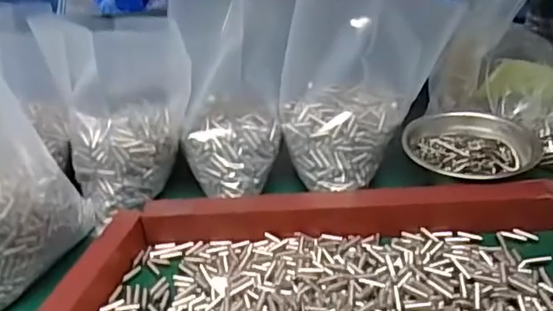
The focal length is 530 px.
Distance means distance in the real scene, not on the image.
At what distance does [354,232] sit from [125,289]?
0.216 metres

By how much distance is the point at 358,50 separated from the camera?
0.537 meters

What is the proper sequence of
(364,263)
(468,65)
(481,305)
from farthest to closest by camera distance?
1. (468,65)
2. (364,263)
3. (481,305)

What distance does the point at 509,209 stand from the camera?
1.705 feet

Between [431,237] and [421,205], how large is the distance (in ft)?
0.151

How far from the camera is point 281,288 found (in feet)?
1.427

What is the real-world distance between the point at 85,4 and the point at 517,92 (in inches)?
32.27

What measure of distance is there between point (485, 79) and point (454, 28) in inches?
3.17

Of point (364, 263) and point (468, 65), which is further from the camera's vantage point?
point (468, 65)

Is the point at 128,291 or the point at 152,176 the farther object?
the point at 152,176

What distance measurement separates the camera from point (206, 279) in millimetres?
467

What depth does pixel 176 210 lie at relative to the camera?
0.530 metres

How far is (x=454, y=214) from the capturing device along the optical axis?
520mm

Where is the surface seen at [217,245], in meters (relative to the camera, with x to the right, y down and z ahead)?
(-0.057, 0.086, 0.511)

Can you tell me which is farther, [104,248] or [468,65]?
[468,65]

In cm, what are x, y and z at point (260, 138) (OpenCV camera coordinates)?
(-1.7, -1.7, 55.4)

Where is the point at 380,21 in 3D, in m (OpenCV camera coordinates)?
(0.098, -0.127, 0.511)

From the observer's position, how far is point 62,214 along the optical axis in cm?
48.1

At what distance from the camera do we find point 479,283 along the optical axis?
0.425 meters

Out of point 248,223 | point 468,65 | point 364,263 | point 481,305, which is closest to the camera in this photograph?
point 481,305

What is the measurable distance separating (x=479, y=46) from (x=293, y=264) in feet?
1.007

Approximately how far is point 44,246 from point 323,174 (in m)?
0.272

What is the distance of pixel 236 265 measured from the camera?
1.567 ft
